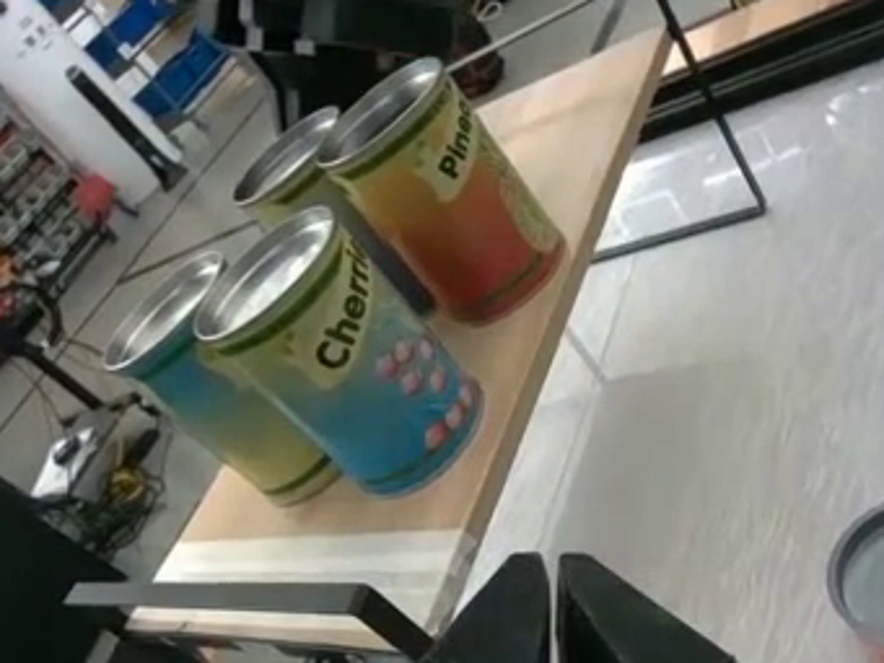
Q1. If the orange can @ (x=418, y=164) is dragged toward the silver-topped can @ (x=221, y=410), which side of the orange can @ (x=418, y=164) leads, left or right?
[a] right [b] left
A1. [b]

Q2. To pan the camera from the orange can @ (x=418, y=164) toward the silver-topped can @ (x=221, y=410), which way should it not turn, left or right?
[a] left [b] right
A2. [b]

